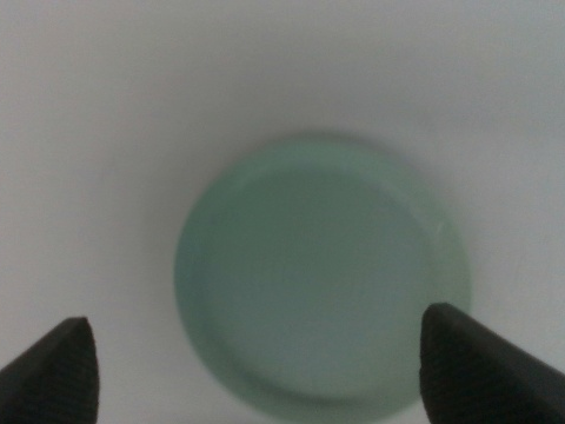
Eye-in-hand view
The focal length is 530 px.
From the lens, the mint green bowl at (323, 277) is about 0.356 meters away.
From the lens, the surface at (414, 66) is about 0.418 meters away.
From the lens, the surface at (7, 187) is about 0.347 meters away.
